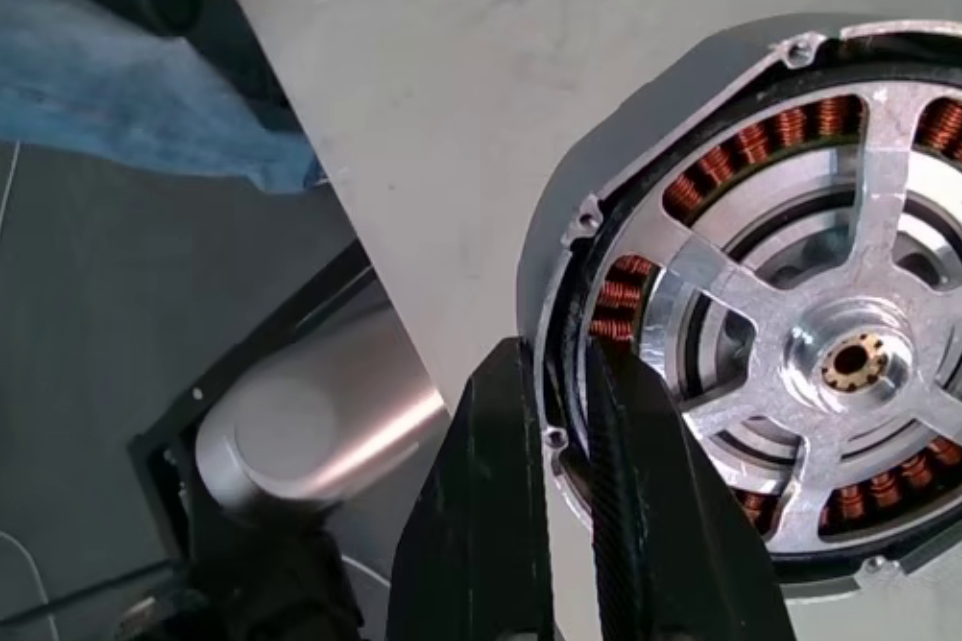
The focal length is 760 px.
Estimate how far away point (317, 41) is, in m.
0.27
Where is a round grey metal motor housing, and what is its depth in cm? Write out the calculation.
Pixel: (832, 223)
Opposite edges: (806, 16), (806, 592)
Span in pixels = 592 - 16 = 576 px
Actual span ≈ 7.6 cm
Distance from the camera = focal length · actual span / span in pixels = 760 · 7.6 / 576 = 10.0 cm
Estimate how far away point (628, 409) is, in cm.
7.9
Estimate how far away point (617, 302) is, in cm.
9.7
